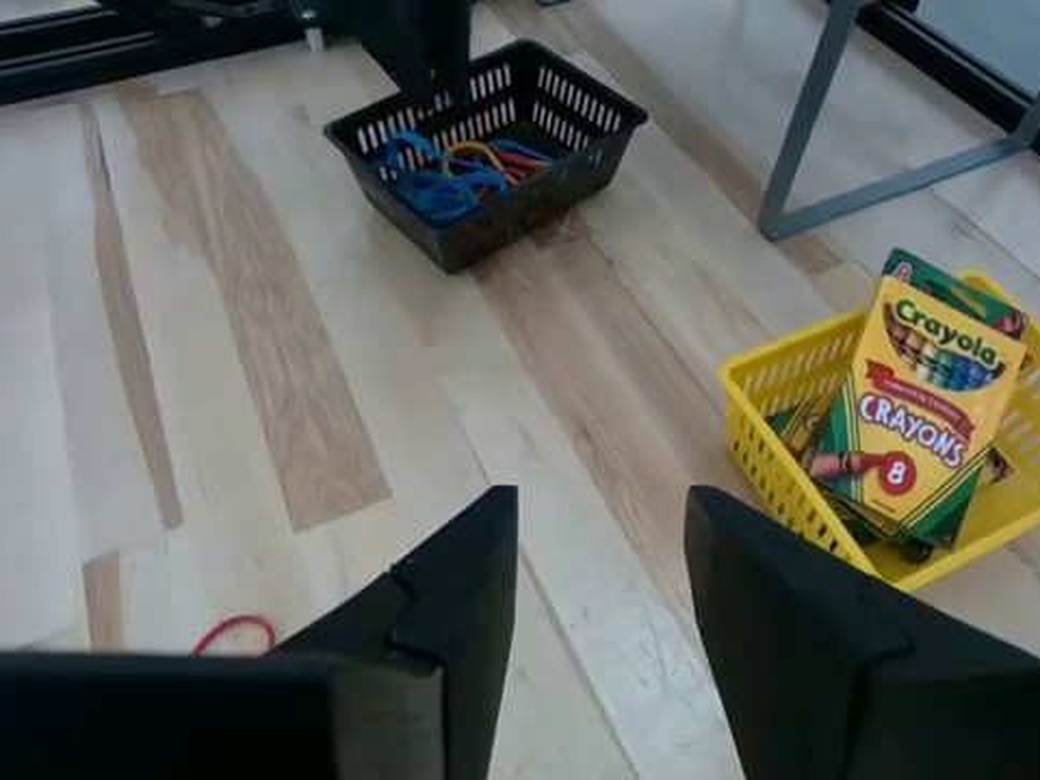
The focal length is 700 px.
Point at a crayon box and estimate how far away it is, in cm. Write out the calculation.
Location: (908, 425)
Edges: (870, 522), (958, 312)
Span in pixels = √((958 − 870)² + (522 − 312)²) = 228 px
Physical span ≈ 10.0 cm
Distance = focal length × physical span / span in pixels = 700 × 10.0 / 228 = 30.7 cm
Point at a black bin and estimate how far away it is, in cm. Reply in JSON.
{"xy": [542, 105], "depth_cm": 46.5}
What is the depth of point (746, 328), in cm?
38.9
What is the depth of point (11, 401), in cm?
35.1
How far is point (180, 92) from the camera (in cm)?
50.5
